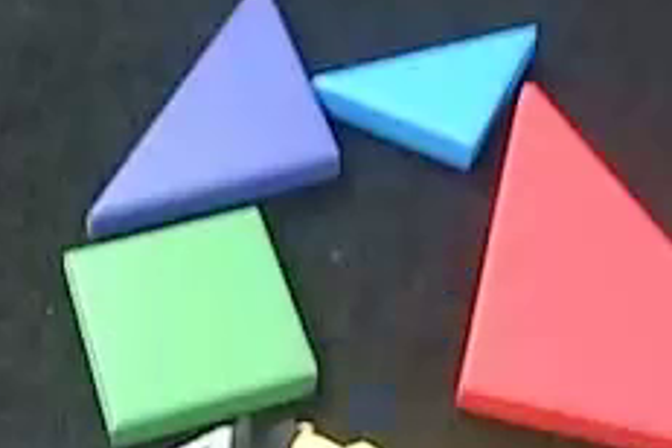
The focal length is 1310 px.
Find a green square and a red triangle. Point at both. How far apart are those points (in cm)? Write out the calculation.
Green square: pixel (190, 324), depth ~ 23.6 cm
Red triangle: pixel (624, 318), depth ~ 23.6 cm
Gap in the image plane ~ 7.8 cm
Depth gap = 23.6 - 23.6 = 0.0 cm
Total distance = sqrt(gap in the image plane**2 + depth gap**2) = sqrt(7.8**2 + 0.0**2) = 7.8 cm
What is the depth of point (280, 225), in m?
0.260
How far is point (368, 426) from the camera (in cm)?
23.6
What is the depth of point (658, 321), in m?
0.235
